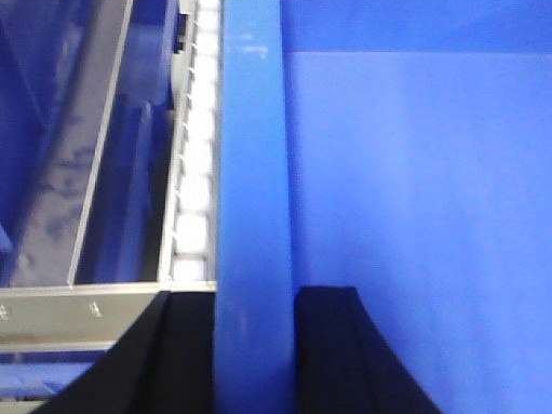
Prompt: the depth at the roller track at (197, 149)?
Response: 38.8 cm.

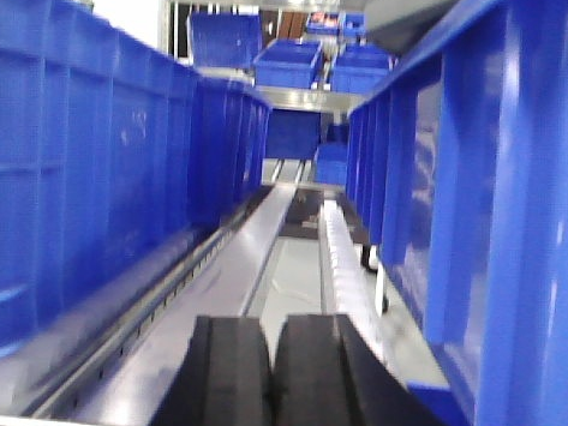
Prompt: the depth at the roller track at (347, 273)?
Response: 47.6 cm.

